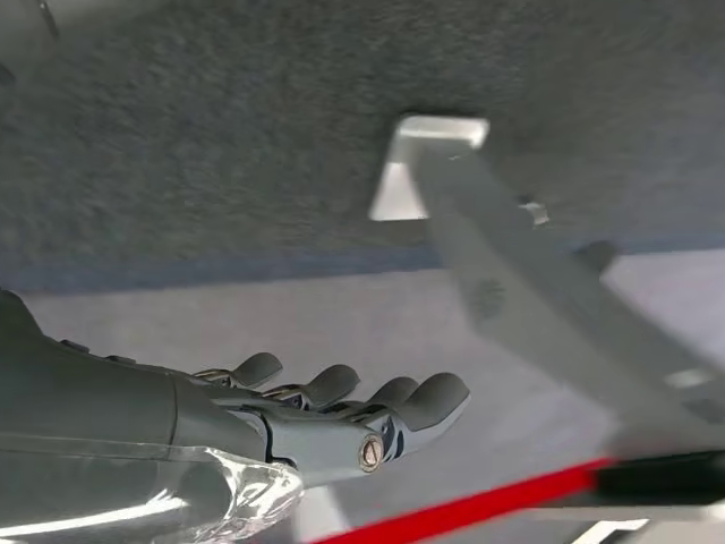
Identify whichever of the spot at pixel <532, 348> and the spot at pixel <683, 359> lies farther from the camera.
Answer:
the spot at pixel <532, 348>
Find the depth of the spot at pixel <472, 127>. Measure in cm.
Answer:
about 144.6 centimeters
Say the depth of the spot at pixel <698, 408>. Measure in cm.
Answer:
about 79.5 centimeters
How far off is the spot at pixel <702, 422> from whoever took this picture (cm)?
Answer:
about 77.6 centimeters
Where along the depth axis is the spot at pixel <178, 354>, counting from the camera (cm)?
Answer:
about 162.0 centimeters
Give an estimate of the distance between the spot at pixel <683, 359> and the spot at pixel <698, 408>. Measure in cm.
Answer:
about 12.0 centimeters
